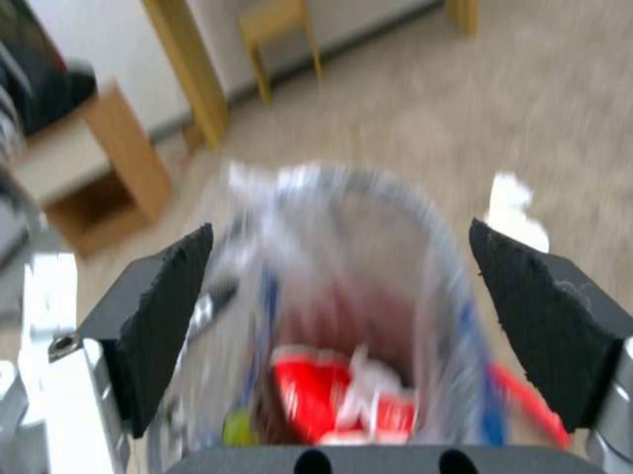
Q: Distance of the surface at (585, 48) from the lens? Round it.
A: about 115 cm
Q: I want to know how far the surface at (324, 35) is from the camera. Round it.
A: about 186 cm
Q: Tell me how much more distant the surface at (520, 104) is than the surface at (502, 347). Round it.
A: about 48 cm
